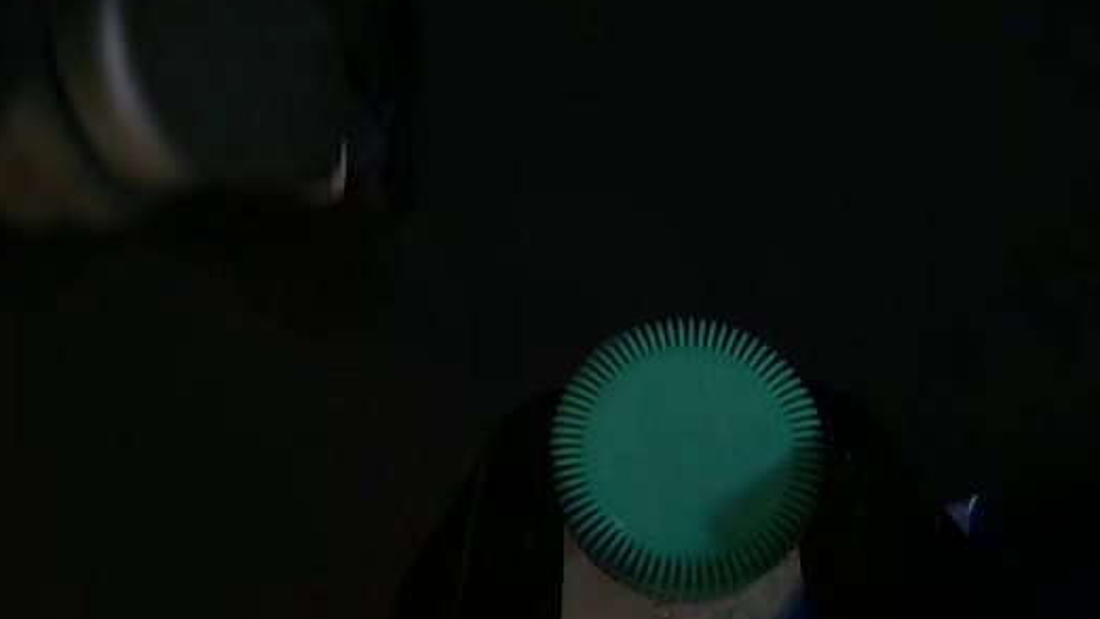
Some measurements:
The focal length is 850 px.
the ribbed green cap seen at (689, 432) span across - 3cm.
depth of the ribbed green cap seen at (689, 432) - 9cm.
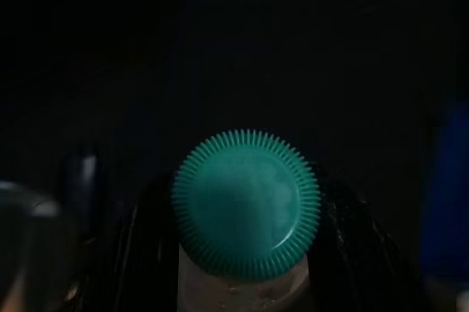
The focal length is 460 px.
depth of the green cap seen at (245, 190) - 8cm.
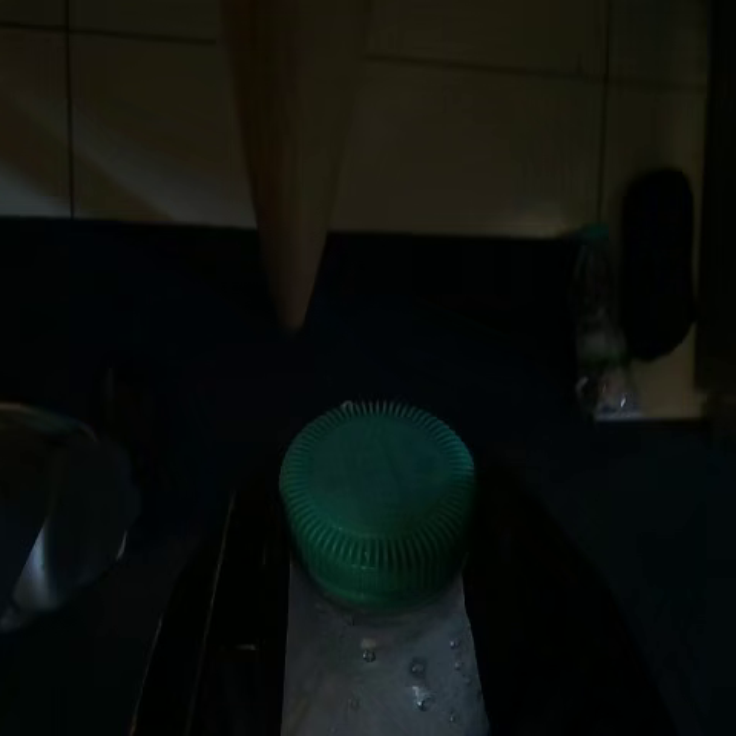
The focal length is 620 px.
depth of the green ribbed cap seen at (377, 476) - 8cm.
